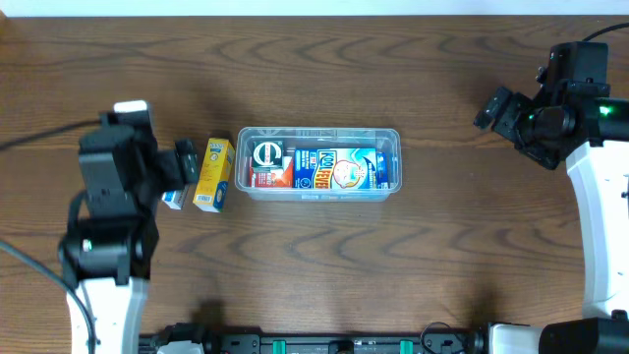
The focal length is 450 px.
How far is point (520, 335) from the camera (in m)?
0.594
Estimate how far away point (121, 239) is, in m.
0.446
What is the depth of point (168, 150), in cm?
59.2
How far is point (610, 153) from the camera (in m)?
0.454
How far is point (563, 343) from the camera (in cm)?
44.4
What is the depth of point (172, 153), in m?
0.595
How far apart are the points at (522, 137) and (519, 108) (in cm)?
4.5
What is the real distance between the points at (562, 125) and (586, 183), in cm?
6.7
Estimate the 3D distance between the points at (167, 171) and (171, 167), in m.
0.008
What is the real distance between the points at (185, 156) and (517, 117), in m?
0.477
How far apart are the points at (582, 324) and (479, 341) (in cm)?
31.4
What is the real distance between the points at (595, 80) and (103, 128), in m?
0.566
